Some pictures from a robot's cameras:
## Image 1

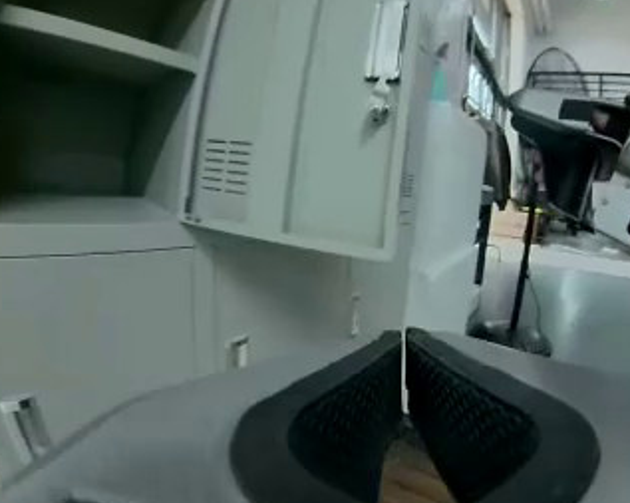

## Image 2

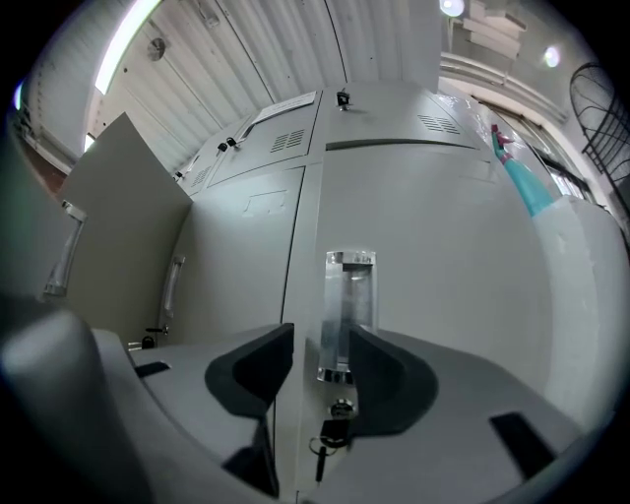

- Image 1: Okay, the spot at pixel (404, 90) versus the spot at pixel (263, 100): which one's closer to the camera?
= spot at pixel (404, 90)
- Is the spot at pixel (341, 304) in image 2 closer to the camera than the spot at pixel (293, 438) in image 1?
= No.
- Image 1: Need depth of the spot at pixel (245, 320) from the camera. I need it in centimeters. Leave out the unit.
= 46.5
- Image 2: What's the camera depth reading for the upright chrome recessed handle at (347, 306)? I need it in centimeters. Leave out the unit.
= 10.8
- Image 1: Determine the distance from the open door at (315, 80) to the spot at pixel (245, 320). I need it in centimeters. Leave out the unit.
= 34.7
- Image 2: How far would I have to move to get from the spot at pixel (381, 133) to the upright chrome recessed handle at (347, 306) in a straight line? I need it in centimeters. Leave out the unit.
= 25.6
